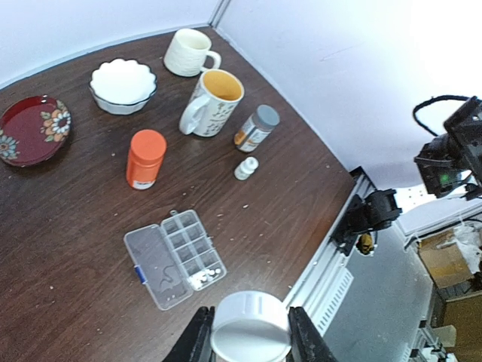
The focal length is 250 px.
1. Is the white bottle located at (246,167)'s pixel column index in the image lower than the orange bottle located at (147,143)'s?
no
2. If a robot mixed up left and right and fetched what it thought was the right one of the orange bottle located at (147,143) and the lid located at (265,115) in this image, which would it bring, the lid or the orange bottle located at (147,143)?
the orange bottle
